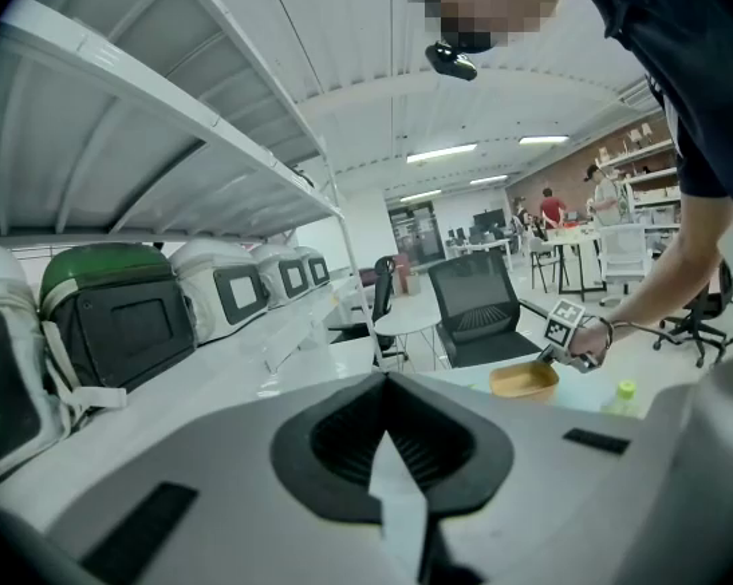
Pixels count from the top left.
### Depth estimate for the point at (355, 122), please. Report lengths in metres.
Its depth is about 2.109 m.

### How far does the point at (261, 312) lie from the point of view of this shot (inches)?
It's 24.4 in away.

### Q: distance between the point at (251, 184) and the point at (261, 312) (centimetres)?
About 39.6 cm.

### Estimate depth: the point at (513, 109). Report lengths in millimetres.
Its depth is about 1903 mm.

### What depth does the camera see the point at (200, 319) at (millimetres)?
Maybe 389 mm.

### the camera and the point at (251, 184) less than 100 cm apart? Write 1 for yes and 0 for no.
1

